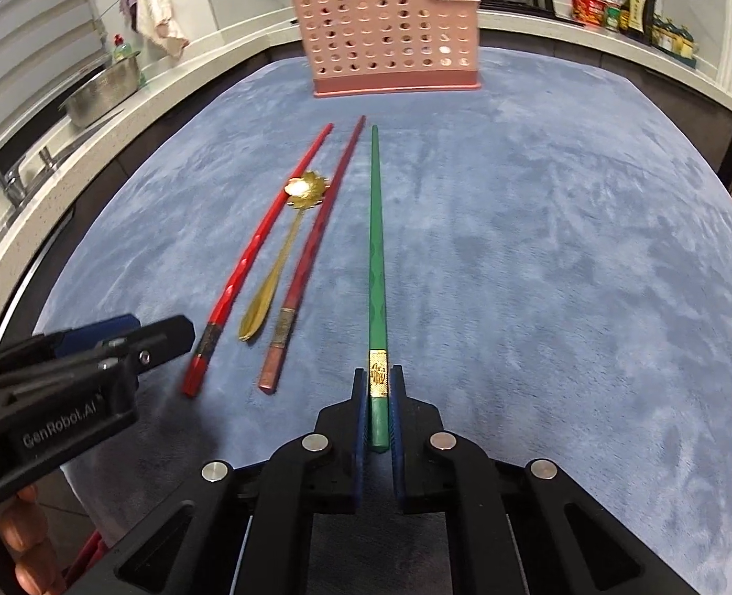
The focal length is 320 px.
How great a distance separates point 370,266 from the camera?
0.519ft

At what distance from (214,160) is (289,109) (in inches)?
4.04

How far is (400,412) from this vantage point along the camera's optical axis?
8.9cm

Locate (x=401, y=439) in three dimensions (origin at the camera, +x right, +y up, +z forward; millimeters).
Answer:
(9, -36, 77)

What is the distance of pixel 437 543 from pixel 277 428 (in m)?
0.077

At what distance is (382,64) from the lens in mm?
270

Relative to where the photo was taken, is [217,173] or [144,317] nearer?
[144,317]

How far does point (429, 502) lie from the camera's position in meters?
0.061

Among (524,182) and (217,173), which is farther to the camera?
(217,173)

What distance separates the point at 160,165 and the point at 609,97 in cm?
55.9

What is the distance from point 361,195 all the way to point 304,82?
0.294m

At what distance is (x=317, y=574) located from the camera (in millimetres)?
85

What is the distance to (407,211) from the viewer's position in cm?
18.1

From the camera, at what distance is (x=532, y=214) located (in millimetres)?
164

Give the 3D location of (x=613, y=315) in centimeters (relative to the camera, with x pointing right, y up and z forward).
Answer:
(11.7, -0.8, 12.1)

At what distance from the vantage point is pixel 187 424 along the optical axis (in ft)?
0.422

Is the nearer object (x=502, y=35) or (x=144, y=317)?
(x=144, y=317)

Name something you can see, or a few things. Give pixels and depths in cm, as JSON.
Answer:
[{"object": "green chopstick", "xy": [377, 240], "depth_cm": 16.7}, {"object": "red chopstick", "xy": [251, 252], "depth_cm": 17.8}, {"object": "utensil holder", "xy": [386, 31], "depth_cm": 23.6}]
